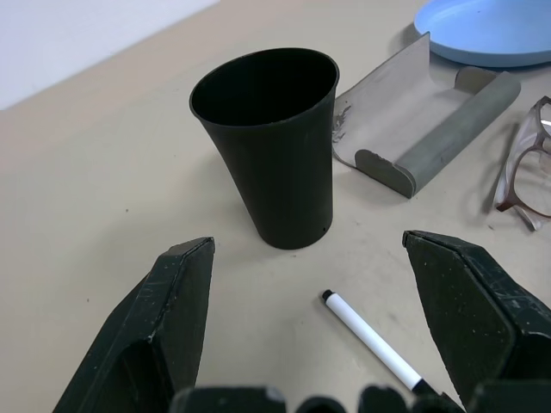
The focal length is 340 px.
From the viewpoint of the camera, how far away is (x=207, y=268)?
98 mm

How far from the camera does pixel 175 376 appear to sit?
0.066 m

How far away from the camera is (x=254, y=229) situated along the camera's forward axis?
23.2 cm

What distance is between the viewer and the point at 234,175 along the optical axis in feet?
0.583

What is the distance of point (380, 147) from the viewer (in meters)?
0.264

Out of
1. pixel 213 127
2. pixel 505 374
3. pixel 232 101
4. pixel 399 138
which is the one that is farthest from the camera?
pixel 399 138

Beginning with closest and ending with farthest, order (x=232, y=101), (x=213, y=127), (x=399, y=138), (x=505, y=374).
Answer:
(x=505, y=374) < (x=213, y=127) < (x=232, y=101) < (x=399, y=138)

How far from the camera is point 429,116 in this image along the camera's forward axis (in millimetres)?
277

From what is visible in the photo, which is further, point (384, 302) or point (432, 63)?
point (432, 63)

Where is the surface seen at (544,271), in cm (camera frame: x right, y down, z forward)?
(14.2, 3.3, 17.7)

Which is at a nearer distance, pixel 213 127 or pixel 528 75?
pixel 213 127

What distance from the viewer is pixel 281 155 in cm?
15.4

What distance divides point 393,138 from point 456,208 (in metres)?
0.081

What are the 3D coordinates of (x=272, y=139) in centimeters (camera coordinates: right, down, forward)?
(-0.1, -2.9, 14.6)

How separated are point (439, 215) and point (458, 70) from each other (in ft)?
0.591

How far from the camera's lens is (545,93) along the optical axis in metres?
0.268

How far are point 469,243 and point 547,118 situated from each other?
0.210 m

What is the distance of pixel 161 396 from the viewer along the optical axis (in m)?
0.064

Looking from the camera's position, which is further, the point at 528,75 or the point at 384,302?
the point at 528,75

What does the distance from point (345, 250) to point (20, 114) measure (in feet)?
1.433

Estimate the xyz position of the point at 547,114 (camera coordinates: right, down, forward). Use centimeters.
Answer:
(18.5, -6.4, 22.7)

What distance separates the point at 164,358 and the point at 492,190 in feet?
0.739

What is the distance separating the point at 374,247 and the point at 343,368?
0.073 meters
